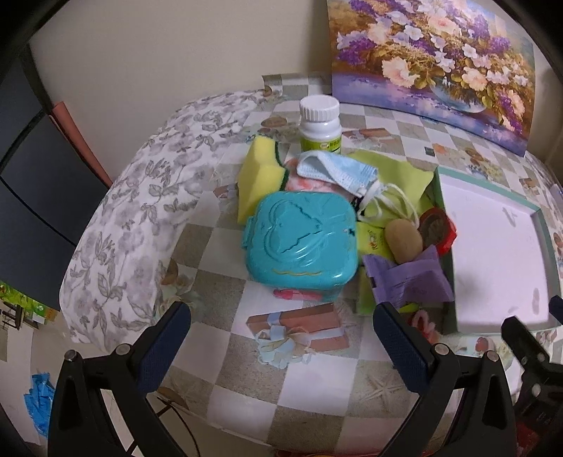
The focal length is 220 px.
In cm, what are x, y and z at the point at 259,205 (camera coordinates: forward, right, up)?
(17.5, -1.7, 3.0)

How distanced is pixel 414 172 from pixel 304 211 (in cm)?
17.6

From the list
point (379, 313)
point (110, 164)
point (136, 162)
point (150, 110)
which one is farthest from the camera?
point (110, 164)

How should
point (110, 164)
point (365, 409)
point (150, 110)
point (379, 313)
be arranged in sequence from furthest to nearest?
1. point (110, 164)
2. point (150, 110)
3. point (365, 409)
4. point (379, 313)

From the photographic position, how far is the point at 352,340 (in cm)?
18.8

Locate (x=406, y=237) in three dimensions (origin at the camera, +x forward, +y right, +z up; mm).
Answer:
(193, 128, 4)

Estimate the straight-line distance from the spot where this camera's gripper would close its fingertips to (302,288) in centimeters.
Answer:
2.5

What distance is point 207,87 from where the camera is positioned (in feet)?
1.72

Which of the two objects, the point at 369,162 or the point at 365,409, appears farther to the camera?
the point at 369,162

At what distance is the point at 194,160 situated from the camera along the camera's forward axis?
1.205 ft

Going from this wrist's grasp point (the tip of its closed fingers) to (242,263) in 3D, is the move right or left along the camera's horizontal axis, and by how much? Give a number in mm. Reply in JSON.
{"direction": "left", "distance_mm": 43}

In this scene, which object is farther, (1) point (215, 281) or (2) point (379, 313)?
(1) point (215, 281)

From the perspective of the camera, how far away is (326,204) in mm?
166

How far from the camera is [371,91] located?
1.173 feet

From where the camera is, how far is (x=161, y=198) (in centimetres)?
33.2

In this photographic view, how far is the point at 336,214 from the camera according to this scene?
0.524 ft

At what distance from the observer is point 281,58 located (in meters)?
0.42

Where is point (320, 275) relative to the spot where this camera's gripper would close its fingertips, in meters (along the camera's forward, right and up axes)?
(0.011, 0.027, 0.012)

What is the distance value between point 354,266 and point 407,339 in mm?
76

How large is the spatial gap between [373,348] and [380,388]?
45 mm

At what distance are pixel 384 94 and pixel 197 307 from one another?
20.79 inches

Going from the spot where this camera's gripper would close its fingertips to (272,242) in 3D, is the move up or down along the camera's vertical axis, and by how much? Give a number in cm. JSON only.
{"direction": "up", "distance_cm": 3.4}

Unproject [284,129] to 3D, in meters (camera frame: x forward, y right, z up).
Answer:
(0.368, 0.007, 0.211)

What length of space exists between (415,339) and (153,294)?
0.29 m

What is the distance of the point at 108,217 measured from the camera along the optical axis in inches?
13.48

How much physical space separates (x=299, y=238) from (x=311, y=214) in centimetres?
2.2
